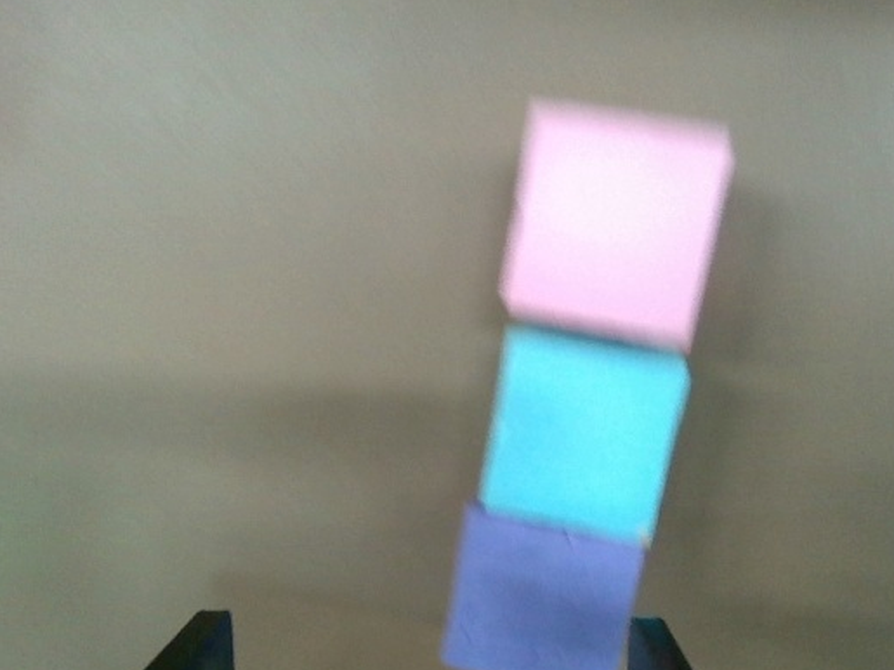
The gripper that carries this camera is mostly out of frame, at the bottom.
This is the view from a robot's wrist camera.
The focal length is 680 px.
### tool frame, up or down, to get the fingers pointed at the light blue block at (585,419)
up

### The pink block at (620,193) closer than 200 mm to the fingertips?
yes

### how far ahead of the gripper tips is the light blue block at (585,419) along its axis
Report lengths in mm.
60

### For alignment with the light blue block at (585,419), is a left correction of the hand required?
no

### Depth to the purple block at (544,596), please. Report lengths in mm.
234

